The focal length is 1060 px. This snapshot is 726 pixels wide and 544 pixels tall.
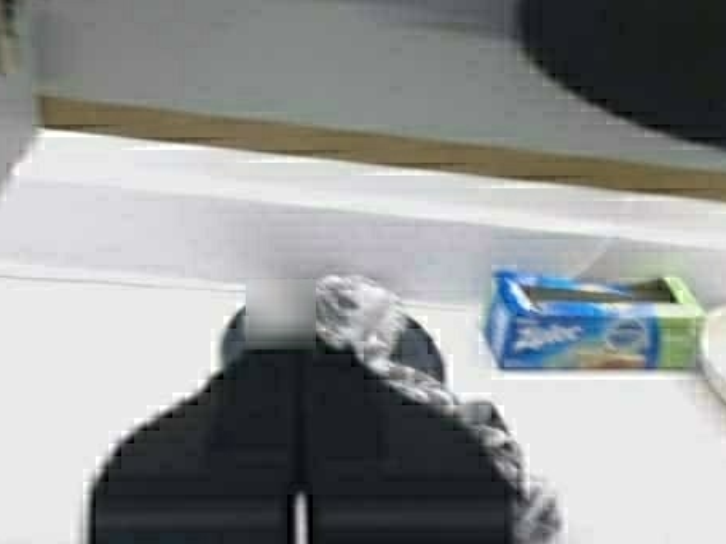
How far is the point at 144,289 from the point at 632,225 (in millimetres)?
436

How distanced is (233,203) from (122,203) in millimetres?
94

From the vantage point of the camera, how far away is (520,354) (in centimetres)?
91.7

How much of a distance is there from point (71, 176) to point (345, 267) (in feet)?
0.818

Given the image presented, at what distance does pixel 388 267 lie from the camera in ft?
3.118

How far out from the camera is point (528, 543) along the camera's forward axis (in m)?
0.770

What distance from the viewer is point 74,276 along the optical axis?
0.929 meters

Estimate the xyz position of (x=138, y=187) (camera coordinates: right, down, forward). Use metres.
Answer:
(-0.188, -0.071, 0.886)

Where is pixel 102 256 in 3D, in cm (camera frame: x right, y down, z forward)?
(-22.8, -1.4, 92.1)

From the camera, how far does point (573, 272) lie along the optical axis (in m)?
0.955

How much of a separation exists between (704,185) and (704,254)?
443 millimetres

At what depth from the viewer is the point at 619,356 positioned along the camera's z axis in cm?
93.4

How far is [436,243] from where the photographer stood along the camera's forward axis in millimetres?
939

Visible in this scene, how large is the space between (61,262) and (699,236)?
0.564 meters

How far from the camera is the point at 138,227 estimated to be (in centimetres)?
90.7

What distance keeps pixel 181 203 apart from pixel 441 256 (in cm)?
23.3

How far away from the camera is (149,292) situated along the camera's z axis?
936 millimetres

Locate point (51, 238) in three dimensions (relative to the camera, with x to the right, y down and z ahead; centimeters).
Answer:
(-26.8, -2.9, 90.6)
